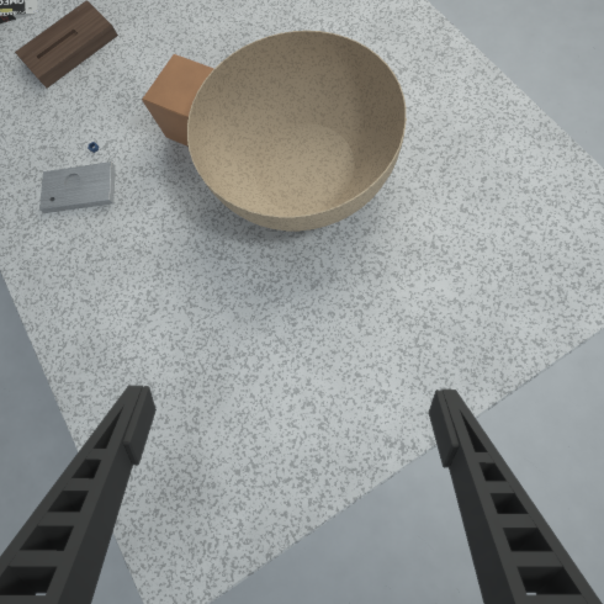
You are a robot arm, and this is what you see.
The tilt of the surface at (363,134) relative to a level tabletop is 38°.
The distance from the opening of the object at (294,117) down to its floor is 2.9 inches.
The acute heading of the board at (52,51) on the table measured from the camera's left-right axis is 41°.
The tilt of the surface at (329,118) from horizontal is 34°.
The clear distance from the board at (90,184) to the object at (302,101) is 4.7 inches.
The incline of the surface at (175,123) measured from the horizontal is 90°.
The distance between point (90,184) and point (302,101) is 9.3 inches.
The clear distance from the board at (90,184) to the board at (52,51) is 4.7 inches.
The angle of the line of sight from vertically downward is 17°.
